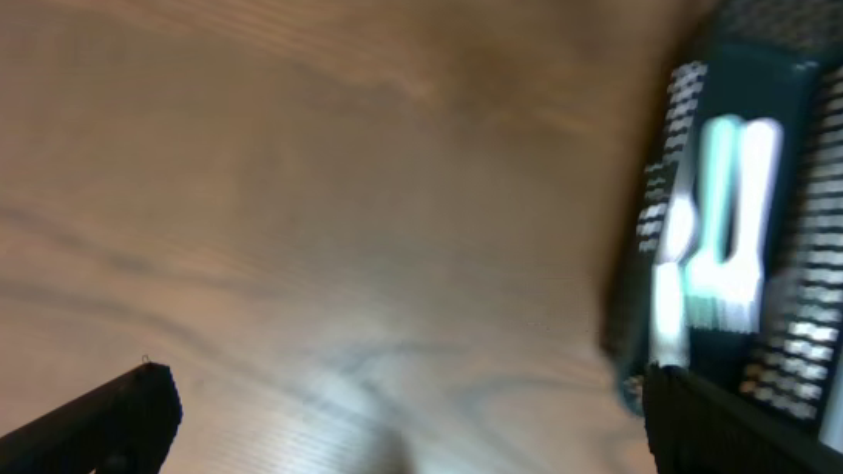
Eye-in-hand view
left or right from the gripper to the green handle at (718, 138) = Right
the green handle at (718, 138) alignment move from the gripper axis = 24 cm to the right, then 4 cm down
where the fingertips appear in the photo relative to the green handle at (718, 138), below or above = Below
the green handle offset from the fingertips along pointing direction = 30 cm
